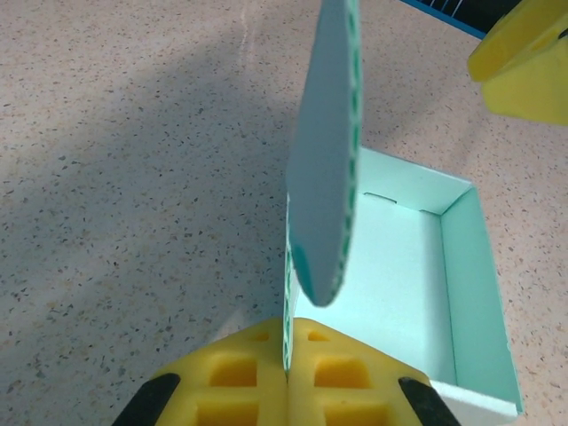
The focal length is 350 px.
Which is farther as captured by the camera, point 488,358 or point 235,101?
point 235,101

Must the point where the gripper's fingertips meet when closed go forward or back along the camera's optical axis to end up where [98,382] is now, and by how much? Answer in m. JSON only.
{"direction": "forward", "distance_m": 0.071}

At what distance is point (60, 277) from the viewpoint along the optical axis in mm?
189

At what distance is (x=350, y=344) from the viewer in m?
0.075

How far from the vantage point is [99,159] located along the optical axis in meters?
0.240

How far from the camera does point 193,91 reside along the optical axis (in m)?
0.300

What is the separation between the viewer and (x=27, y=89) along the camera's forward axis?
265 millimetres

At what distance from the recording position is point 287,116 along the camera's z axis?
303 mm

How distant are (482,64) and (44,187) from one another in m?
0.278

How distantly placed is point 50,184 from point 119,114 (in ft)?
0.257

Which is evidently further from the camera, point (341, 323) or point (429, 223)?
point (429, 223)

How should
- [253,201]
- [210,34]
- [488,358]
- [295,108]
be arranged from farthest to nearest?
[210,34] → [295,108] → [253,201] → [488,358]

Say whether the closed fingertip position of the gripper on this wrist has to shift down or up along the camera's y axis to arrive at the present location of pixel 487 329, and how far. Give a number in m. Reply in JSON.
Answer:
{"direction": "down", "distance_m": 0.029}

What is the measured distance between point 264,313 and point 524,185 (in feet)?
0.880

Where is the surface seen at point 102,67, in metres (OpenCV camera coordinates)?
(-0.157, -0.126, 0.297)

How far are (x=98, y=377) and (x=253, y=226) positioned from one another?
0.390 feet

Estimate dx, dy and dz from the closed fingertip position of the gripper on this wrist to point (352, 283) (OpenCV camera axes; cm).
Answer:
(4.2, 1.1, 12.6)

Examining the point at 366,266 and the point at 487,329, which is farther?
the point at 366,266

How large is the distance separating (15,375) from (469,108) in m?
0.429

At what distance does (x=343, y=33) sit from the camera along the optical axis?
0.052 metres

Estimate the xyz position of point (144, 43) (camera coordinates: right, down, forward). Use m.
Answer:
(-0.133, -0.161, 0.326)

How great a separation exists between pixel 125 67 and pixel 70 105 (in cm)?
6.5

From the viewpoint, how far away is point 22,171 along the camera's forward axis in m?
0.223

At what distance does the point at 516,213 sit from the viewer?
0.942 ft

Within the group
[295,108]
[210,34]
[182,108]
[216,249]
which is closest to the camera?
[216,249]

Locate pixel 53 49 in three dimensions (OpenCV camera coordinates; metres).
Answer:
(-0.201, -0.142, 0.298)

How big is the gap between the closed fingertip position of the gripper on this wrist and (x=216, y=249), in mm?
131
